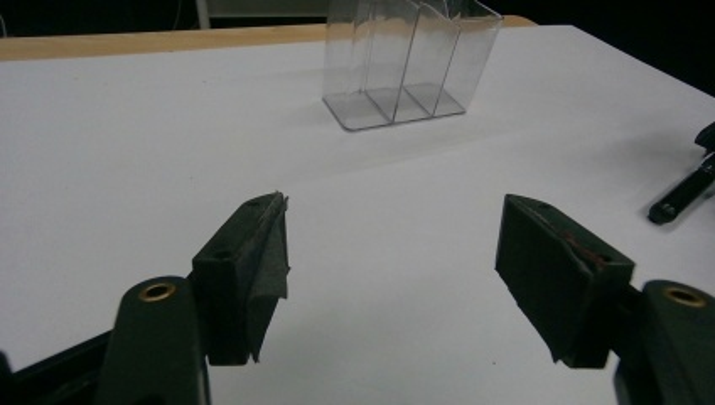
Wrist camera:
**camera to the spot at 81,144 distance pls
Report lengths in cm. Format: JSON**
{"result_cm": 24.7}

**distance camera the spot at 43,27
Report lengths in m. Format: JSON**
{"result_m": 1.234}

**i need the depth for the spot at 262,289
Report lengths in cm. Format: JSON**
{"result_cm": 8.2}

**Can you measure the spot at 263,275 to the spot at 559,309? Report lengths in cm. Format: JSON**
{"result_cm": 6.4}

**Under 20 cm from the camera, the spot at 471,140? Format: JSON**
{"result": false}

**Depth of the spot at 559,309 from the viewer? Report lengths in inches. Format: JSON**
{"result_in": 3.0}

